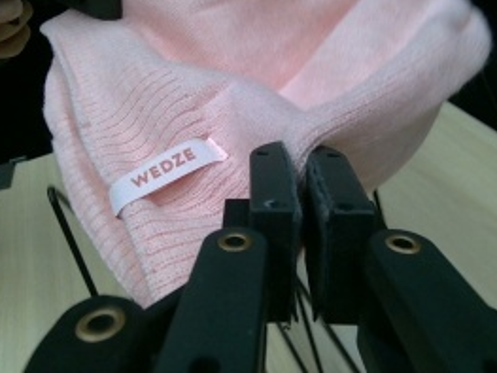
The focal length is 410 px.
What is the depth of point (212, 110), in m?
0.160
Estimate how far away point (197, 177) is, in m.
0.141
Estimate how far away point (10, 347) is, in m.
0.312
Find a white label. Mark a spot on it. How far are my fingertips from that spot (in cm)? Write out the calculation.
Where the fingertips would meet: pixel (284, 177), depth ~ 11.2 cm
White label: pixel (169, 175), depth ~ 14.1 cm
Ahead = object depth - fingertip depth = 14.1 - 11.2 = 2.9 cm
Right of the fingertips ~ -3.7 cm
Down from the fingertips ~ 0.1 cm
Distance = sqrt(ahead**2 + right**2 + down**2) = sqrt(2.9**2 + (-3.7)**2 + 0.1**2) = 4.7 cm
